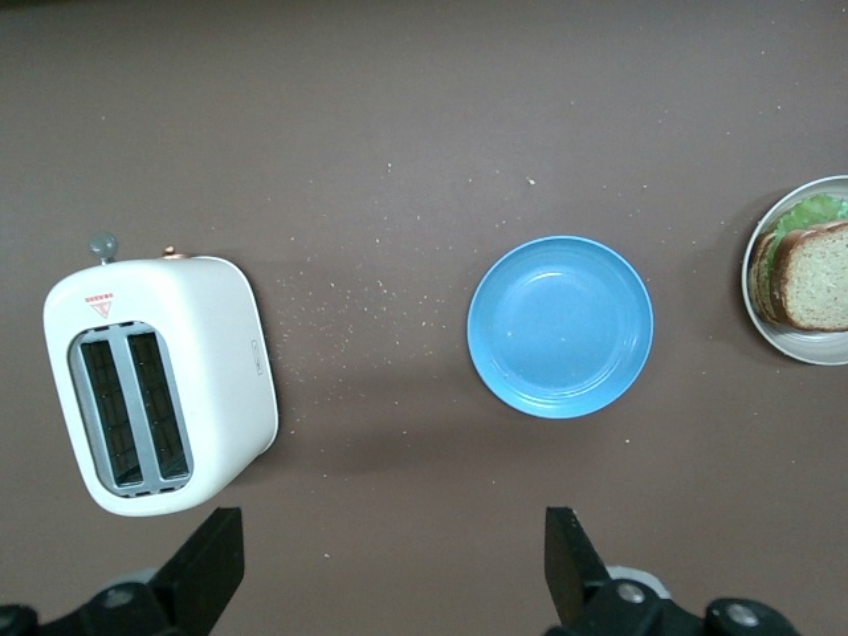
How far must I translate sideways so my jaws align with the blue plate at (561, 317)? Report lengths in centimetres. 15.6 right
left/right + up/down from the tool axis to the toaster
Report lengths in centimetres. 23.4 left, 1.1 up
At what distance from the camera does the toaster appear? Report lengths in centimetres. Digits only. 45.9
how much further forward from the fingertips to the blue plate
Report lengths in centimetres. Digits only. 40.5
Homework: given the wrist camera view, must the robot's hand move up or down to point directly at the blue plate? up
